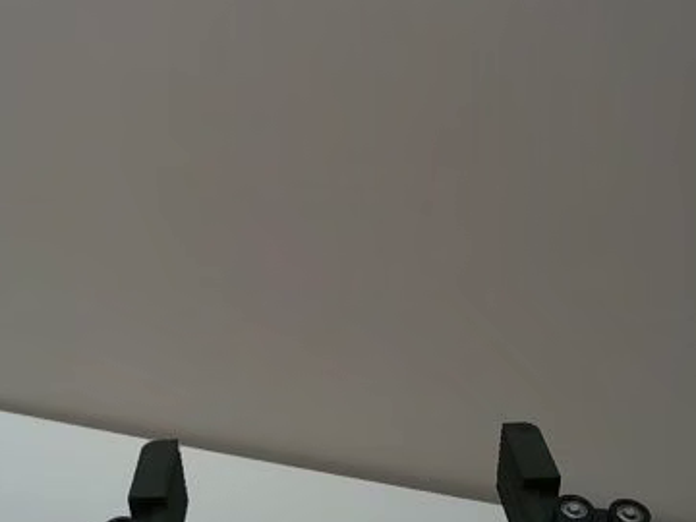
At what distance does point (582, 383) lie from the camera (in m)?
0.389

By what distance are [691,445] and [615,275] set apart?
0.101m

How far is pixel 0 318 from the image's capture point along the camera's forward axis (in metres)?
0.474

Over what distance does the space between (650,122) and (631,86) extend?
0.018 meters

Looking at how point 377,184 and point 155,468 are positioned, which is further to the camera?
point 377,184

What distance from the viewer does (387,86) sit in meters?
0.355

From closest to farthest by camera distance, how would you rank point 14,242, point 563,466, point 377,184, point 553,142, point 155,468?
1. point 155,468
2. point 553,142
3. point 377,184
4. point 563,466
5. point 14,242

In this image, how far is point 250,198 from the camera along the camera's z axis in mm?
396

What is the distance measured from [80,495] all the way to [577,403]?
277 mm

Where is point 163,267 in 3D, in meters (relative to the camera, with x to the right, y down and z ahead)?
(-0.104, 0.004, 0.428)

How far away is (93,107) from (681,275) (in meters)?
0.304

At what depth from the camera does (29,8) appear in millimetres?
385

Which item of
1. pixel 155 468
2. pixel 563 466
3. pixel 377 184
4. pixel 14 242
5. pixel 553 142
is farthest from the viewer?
pixel 14 242

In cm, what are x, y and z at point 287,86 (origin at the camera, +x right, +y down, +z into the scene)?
(-3.0, -8.5, 36.7)

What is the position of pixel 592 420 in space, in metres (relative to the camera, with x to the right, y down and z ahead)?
(0.126, 0.082, 0.396)

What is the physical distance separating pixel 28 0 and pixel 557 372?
331 mm

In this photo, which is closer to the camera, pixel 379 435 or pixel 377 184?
pixel 377 184

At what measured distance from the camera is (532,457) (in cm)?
16.0

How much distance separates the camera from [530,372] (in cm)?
39.5

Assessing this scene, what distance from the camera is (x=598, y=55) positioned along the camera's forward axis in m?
0.327

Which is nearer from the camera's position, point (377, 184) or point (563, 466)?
point (377, 184)

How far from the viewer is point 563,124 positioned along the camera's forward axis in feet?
1.122

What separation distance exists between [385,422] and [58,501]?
188 millimetres
